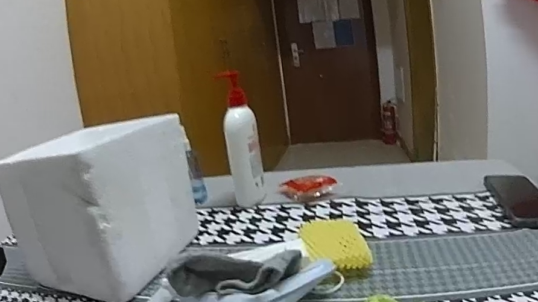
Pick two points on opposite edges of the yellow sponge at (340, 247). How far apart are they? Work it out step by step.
True span ≈ 6.7 cm
Opposite edges: (303, 247), (368, 247)
Span in pixels = 368 - 303 = 65 px
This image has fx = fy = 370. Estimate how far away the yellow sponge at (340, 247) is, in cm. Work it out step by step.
Depth = focal length × true span / span in pixels = 370 × 6.7 / 65 = 38.1 cm
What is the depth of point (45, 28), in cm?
132.1
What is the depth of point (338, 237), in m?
0.388
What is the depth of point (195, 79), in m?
1.684
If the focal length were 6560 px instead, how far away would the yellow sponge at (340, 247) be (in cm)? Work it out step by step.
Depth = focal length × true span / span in pixels = 6560 × 6.7 / 65 = 676.2 cm
